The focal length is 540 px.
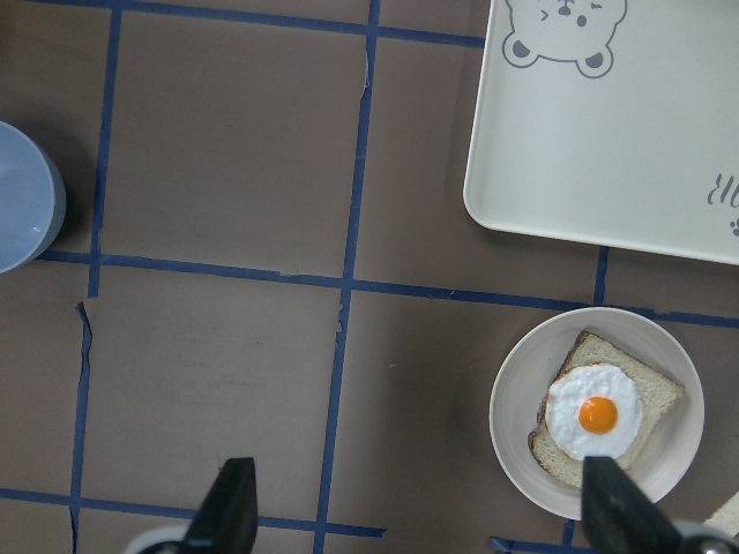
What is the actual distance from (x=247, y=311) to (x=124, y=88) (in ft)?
0.783

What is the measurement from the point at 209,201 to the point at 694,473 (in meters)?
0.537

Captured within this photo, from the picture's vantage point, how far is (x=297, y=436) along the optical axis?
1.694 feet

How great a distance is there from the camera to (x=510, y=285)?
1.676ft

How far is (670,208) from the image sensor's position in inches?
19.94

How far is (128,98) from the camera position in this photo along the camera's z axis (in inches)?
19.77

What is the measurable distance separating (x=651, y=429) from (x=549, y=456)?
99mm

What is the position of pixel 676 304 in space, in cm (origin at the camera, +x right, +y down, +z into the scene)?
(29.1, 2.4, 51.3)

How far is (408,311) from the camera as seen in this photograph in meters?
0.512

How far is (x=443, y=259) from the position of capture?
1.671 ft

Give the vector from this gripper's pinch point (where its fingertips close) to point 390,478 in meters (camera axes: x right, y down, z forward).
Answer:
(0.005, 0.135, 0.358)

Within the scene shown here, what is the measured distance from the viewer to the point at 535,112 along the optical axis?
1.646 ft

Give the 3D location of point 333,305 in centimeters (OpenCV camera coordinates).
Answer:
(-3.8, 2.5, 51.1)

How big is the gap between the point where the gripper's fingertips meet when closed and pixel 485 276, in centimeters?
36.8

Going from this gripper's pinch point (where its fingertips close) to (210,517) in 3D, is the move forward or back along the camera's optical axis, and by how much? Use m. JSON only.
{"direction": "back", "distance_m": 0.045}

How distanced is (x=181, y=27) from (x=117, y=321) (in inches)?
11.18

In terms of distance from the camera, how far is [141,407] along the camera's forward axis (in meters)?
0.514

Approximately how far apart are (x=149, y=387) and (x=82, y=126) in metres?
0.255

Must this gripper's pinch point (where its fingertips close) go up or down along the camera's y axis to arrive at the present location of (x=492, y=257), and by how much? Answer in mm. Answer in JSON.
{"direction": "up", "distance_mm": 78}

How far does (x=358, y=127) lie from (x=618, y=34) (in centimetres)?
25.8

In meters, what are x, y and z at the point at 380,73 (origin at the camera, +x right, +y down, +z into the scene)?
(0.007, -0.193, 0.502)

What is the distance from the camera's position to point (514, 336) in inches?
20.20
